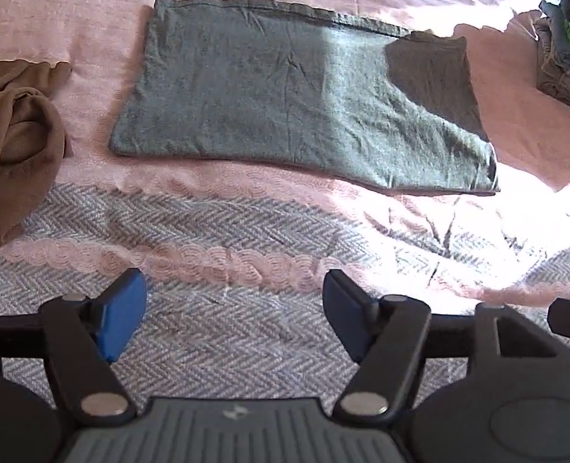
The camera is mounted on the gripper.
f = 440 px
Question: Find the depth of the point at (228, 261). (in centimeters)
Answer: Maybe 40.7 centimeters.

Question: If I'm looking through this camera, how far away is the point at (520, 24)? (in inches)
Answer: 28.4 inches or so.

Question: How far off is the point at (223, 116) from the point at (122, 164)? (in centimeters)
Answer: It's about 12.8 centimeters.

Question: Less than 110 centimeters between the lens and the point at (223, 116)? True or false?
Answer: true

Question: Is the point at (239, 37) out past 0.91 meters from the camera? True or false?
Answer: false

